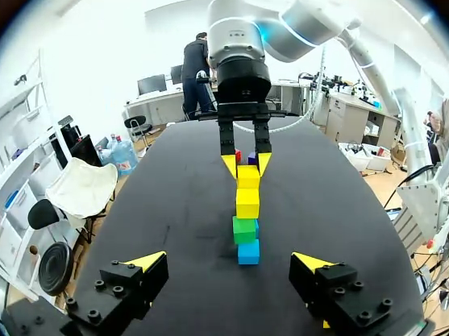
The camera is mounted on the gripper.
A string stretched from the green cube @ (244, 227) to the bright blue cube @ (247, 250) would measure 4cm.
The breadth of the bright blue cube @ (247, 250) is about 3cm.
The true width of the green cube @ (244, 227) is 3cm.
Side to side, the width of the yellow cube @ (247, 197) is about 3cm.
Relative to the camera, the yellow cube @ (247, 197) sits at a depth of 23cm.
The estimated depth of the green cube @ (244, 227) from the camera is 23cm.
